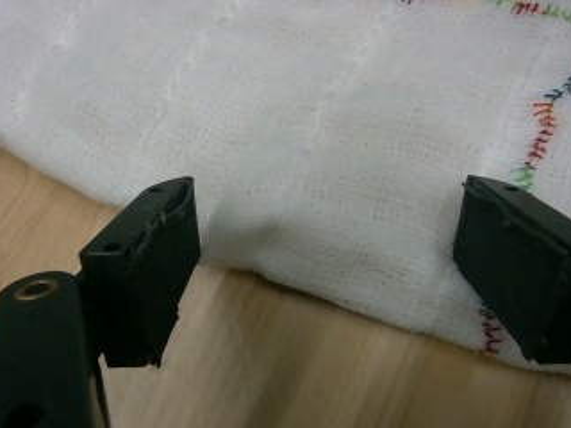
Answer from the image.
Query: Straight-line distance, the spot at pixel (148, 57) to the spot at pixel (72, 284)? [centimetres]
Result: 8.5 centimetres
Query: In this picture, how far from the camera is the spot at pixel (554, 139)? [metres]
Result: 0.095 metres
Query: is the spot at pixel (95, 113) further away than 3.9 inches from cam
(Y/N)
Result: Y
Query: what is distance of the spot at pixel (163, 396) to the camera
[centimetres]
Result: 10.5 centimetres
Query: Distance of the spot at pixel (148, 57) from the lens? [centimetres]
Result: 12.6 centimetres
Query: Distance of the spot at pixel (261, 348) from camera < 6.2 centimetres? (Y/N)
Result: N
